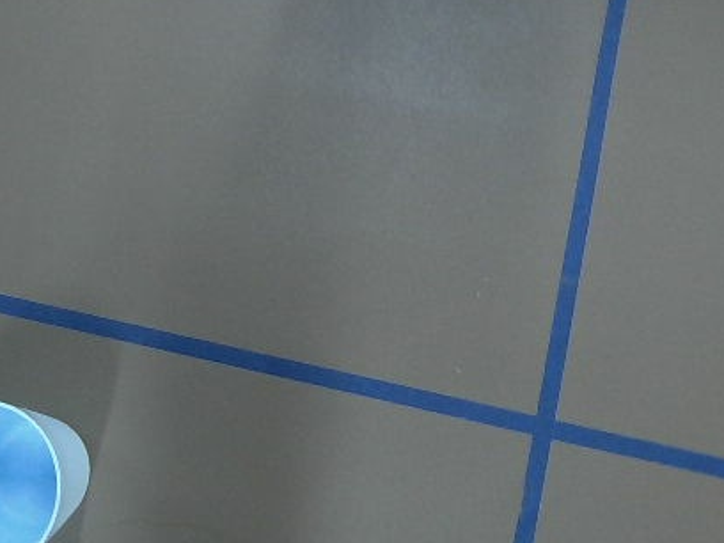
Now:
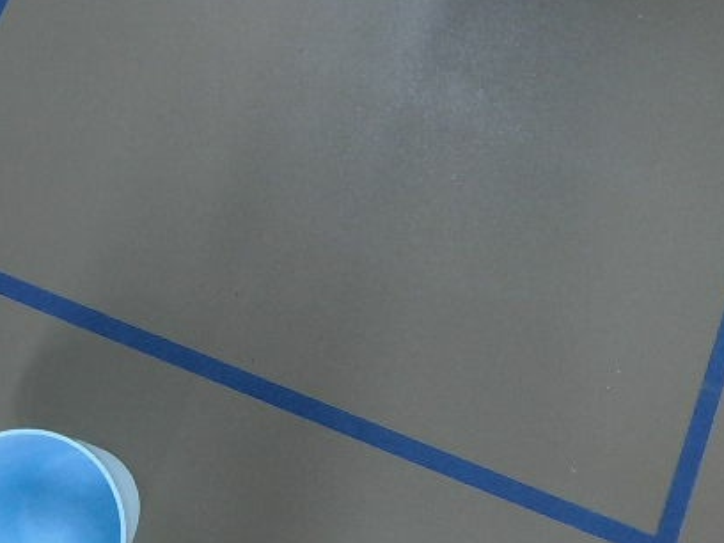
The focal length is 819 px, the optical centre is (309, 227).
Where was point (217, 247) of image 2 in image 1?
[124, 229]
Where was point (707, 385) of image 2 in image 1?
[565, 279]
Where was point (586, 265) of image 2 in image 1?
[446, 192]
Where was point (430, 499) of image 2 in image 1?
[338, 414]
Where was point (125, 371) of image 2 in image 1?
[60, 348]
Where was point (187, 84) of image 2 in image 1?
[76, 91]
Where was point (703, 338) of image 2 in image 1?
[556, 238]
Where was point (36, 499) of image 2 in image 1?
[1, 468]
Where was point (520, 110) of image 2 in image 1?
[371, 66]
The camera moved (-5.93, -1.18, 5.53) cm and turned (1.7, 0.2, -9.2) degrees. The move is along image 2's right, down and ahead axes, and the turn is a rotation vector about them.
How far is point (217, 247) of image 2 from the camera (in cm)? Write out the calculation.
Match in image 1: (124, 229)
Lens distortion: small
Corrected for the turn = (124, 229) rotated by (-1.7, -0.2, 9.2) degrees = (121, 223)
Parallax in x = 121 − 217 = -96 px
Pixels from centre = 121 − 309 = -188 px
Depth = (focal length × move right − pixels from centre × move ahead) ÷ parallax = (819 × (-5.93) − (-188) × 5.53) ÷ (-96) = (-4856.67 − (-1039.64)) ÷ (-96) = -3817.03 ÷ (-96) = 39.8 cm
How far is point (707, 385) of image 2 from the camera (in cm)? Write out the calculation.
Match in image 1: (565, 279)
Lens distortion: small
Corrected for the turn = (565, 279) rotated by (-1.7, -0.2, 9.2) degrees = (549, 343)
Parallax in x = 549 − 707 = -158 px
Pixels from centre = 549 − 309 = 240 px
Depth = (focal length × move right − pixels from centre × move ahead) ÷ parallax = (819 × (-5.93) − 240 × 5.53) ÷ (-158) = (-4856.67 − 1327.2) ÷ (-158) = -6183.87 ÷ (-158) = 39.1 cm
